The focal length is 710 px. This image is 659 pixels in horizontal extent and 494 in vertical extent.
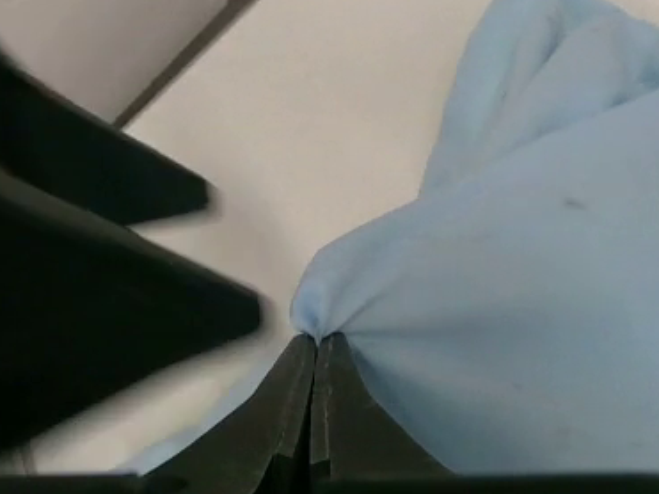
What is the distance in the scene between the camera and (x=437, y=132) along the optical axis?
454 mm

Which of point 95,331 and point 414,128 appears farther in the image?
point 414,128

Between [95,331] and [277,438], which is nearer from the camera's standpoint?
[277,438]

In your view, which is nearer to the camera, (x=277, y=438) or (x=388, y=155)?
(x=277, y=438)

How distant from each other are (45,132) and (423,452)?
0.663 ft

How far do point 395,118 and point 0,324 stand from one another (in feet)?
1.172

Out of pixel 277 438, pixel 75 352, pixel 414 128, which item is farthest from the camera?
pixel 414 128

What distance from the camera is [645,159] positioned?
1.136ft

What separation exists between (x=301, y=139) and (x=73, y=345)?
362mm

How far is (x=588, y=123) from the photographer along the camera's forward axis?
0.356 metres

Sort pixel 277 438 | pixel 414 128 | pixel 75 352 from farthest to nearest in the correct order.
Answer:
pixel 414 128
pixel 75 352
pixel 277 438

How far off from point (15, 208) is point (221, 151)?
406 millimetres

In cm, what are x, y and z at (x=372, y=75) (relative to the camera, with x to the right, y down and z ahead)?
(3.0, -12.1, 49.9)

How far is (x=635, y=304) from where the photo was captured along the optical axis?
1.070 ft

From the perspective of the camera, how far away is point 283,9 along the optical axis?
0.566 meters

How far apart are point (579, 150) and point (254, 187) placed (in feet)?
0.808

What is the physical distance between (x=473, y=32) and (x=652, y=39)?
0.108 metres

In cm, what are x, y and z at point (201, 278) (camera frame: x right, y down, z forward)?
(-3.1, 0.8, 17.3)

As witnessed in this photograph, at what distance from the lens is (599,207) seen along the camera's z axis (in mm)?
342

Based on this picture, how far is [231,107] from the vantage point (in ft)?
1.829

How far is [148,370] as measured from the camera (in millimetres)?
175

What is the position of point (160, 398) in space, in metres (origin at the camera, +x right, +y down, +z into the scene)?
(-0.119, 0.107, 0.497)

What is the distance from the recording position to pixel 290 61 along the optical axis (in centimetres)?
54.3
